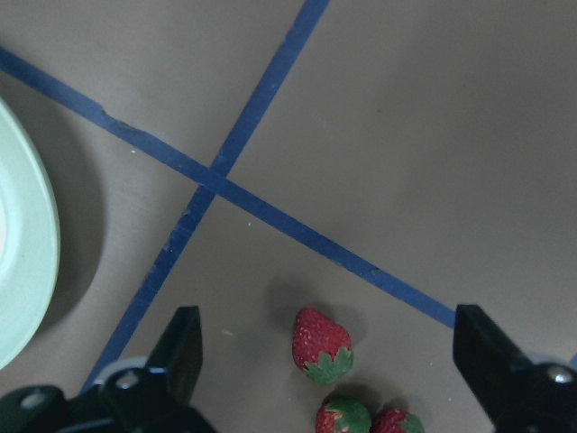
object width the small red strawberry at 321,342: 3 centimeters
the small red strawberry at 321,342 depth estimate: 22 centimeters
